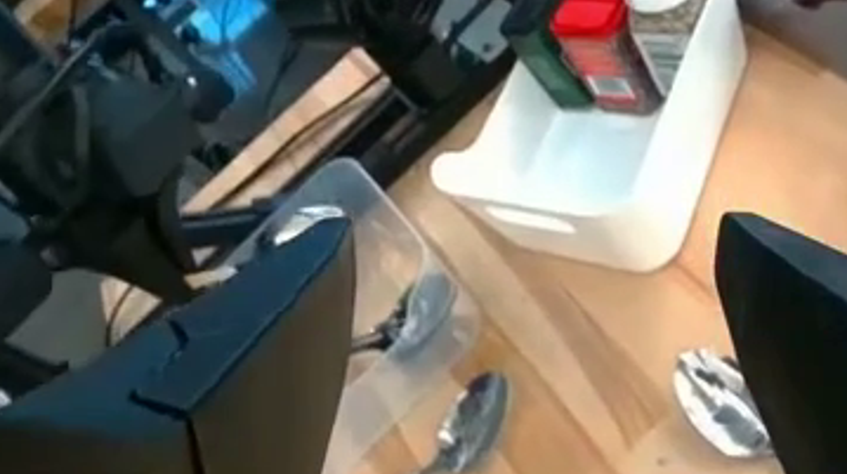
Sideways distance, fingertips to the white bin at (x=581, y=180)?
55 mm right.
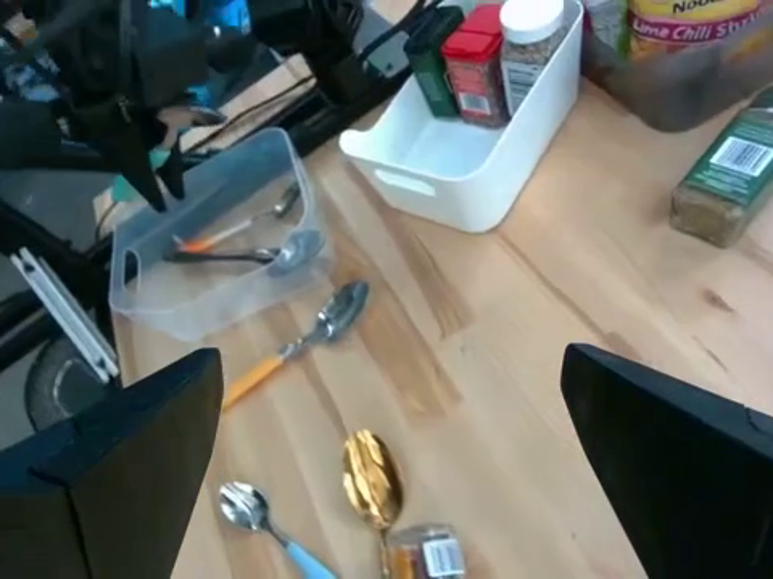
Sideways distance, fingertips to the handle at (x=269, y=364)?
83 mm left.
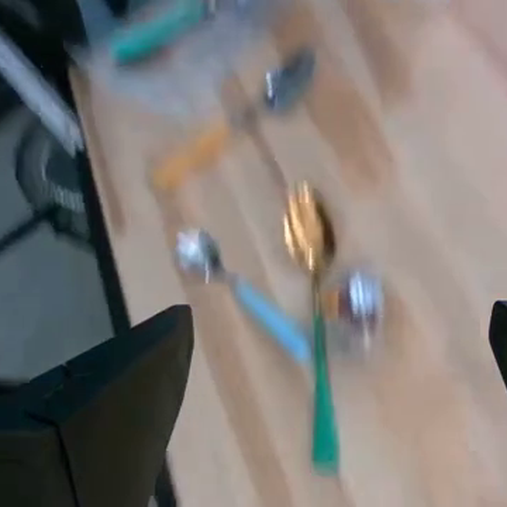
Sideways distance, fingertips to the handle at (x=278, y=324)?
34 mm left.
